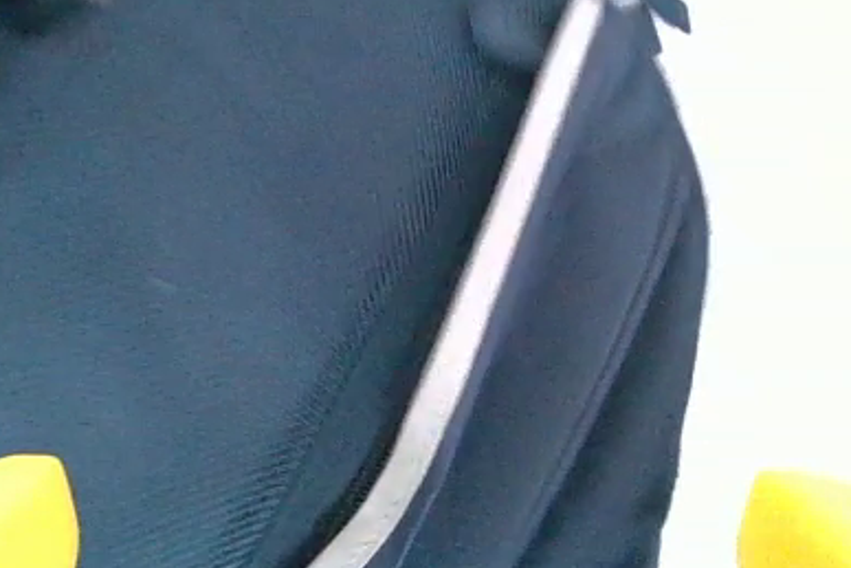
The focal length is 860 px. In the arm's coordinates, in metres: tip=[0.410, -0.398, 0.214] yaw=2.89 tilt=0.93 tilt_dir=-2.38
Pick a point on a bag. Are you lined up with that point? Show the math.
Bag: at (249, 179)
Spot straight below the gripper: (124, 480)
Gap right in the image: about 0.024 m
Gap up in the image: about 0.070 m
Image right, in the arm's axes = (cos(yaw), sin(yaw)) = (cos(2.89), sin(2.89)) = (-0.969, 0.249)
Image up, in the arm's axes = (-sin(yaw), cos(yaw)) = (-0.249, -0.969)
Move = gap right * image right + gap up * image up = 0.024 * (-0.969, 0.249) + 0.070 * (-0.249, -0.969) = (-0.041, -0.062) m
New position = tip + move = (0.410, -0.398) + (-0.041, -0.062) = (0.369, -0.460) m
Distance to move = sqrt((-0.041)^2 + (-0.062)^2) = 0.074 m
Lined up (within 0.02 m)? 0.074 >= 0.02, so no
